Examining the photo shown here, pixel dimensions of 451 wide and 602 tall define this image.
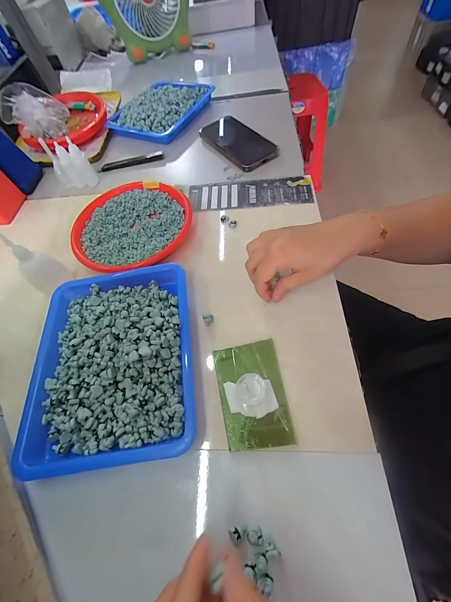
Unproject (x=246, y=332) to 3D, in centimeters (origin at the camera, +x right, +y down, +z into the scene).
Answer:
(2.4, 3.7, 30.0)

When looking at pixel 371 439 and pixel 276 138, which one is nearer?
pixel 371 439

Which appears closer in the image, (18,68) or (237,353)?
(237,353)

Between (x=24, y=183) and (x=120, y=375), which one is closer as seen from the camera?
(x=120, y=375)

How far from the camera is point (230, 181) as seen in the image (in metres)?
0.44

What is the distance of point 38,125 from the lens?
0.51 m

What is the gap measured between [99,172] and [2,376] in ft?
1.29

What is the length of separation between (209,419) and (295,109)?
148.4 centimetres

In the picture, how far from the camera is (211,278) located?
34.6 centimetres

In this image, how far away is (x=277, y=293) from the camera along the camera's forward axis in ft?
0.99

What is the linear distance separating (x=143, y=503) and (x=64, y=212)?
0.45 metres

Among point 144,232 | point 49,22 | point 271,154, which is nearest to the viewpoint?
point 144,232

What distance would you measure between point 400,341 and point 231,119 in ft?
1.73

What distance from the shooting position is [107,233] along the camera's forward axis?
1.271 feet

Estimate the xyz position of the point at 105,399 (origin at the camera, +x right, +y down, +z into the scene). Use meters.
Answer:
(-0.120, 0.098, 0.254)

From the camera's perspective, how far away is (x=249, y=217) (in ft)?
1.29

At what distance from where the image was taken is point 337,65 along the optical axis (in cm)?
176.0

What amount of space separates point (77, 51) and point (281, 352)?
3.981ft

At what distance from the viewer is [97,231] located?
1.264 ft

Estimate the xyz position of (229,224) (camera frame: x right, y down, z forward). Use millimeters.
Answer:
(6, -117, 387)

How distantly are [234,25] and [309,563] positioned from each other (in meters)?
1.39

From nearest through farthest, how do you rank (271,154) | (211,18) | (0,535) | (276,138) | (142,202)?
1. (0,535)
2. (142,202)
3. (271,154)
4. (276,138)
5. (211,18)

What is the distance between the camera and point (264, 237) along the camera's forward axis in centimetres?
29.4
